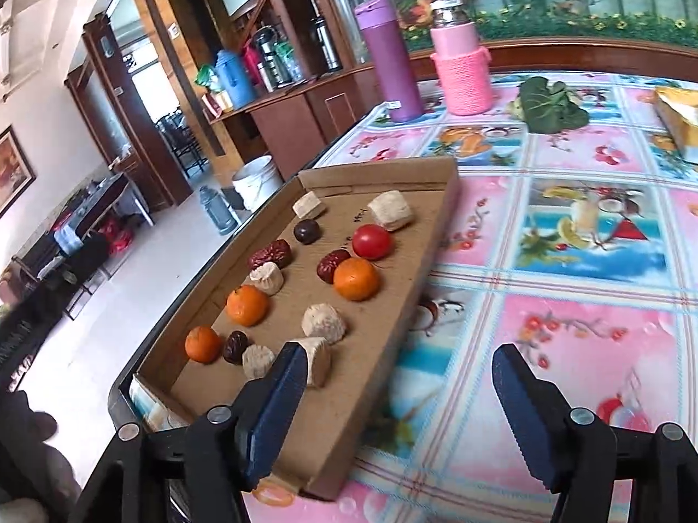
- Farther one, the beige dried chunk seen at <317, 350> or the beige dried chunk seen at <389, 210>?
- the beige dried chunk seen at <389, 210>
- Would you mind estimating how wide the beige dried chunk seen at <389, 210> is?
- 3.2 centimetres
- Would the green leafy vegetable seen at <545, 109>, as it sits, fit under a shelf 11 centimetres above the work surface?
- yes
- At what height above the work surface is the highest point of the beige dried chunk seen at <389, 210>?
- 3.5 centimetres
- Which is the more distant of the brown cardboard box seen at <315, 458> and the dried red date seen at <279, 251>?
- the dried red date
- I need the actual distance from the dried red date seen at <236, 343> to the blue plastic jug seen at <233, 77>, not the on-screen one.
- 179.8 centimetres
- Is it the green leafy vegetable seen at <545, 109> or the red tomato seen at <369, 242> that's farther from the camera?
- the green leafy vegetable
